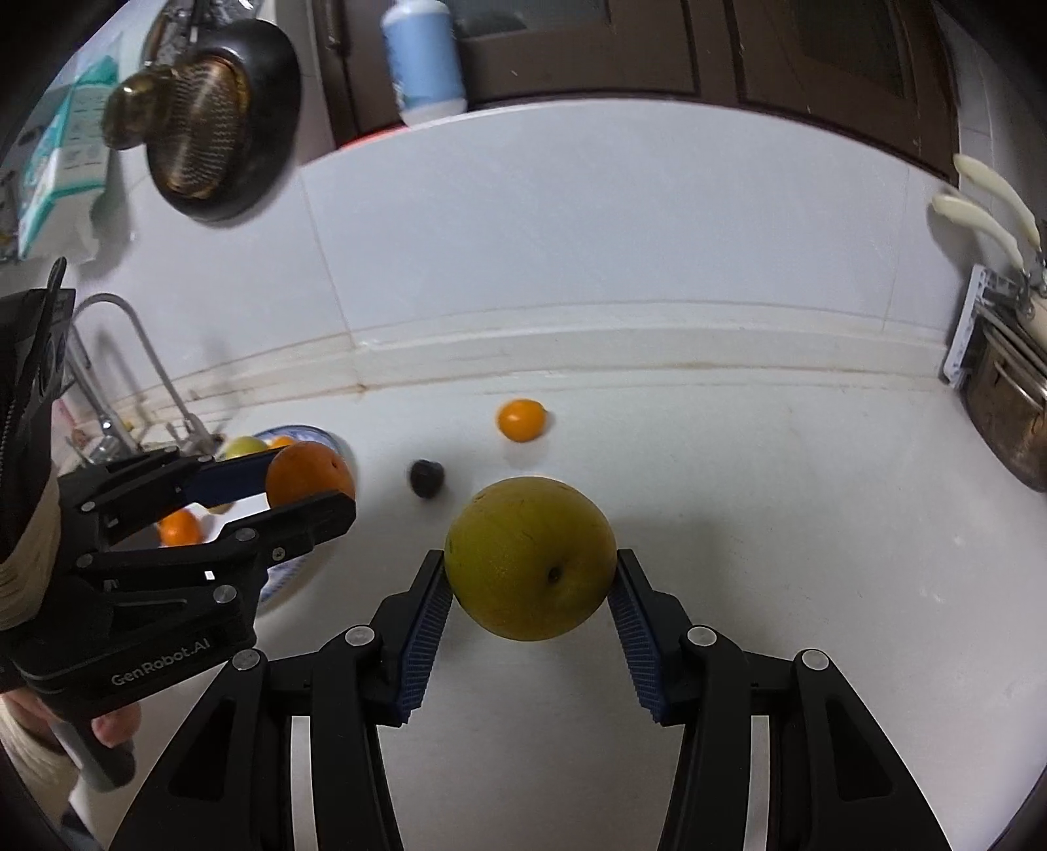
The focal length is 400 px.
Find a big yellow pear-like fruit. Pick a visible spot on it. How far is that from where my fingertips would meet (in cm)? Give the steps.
Where the fingertips would meet: at (532, 562), depth ≈ 12.9 cm
Big yellow pear-like fruit: at (529, 554), depth ≈ 9.5 cm
Forward = object depth - fingertip depth = 9.5 - 12.9 = -3.4 cm
Right of the fingertips ≈ -0.1 cm
Down from the fingertips ≈ -1.2 cm
Total distance = √(forward² + right² + down²) = √((-3.4)² + (-0.1)² + (-1.2)²) = 3.6 cm
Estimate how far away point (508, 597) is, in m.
0.095
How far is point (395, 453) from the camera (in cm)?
31.9
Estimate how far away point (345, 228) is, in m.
0.301
